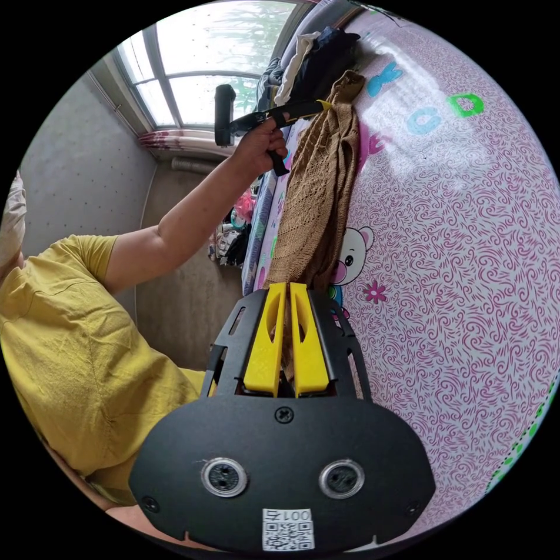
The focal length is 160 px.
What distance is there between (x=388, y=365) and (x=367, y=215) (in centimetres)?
24.1

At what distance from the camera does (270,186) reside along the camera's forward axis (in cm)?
118.5

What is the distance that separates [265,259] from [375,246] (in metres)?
0.860

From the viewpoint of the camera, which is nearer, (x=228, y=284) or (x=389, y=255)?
(x=389, y=255)

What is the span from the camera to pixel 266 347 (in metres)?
0.073

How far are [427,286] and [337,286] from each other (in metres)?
0.178

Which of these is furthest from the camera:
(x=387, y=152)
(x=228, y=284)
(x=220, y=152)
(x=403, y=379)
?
(x=228, y=284)

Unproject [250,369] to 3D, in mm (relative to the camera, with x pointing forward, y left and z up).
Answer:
(64, 13, -38)

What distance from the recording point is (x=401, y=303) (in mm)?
175

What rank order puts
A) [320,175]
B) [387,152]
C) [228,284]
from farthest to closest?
[228,284]
[320,175]
[387,152]

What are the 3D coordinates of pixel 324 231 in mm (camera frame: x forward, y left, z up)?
(360, -101, 111)

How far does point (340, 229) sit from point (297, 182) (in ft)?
1.125

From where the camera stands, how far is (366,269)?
9.69 inches

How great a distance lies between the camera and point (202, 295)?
3368 millimetres

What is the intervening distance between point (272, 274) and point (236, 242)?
1260mm

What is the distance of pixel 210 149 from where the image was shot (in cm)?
218.2

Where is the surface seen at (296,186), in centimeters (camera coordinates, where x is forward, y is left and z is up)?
(55.0, -5.8, 34.3)

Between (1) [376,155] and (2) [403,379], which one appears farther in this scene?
(1) [376,155]

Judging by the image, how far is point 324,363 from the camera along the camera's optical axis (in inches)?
2.62

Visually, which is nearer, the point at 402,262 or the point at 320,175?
the point at 402,262

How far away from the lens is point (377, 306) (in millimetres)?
212

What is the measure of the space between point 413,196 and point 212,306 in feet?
12.276

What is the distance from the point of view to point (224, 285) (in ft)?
11.330
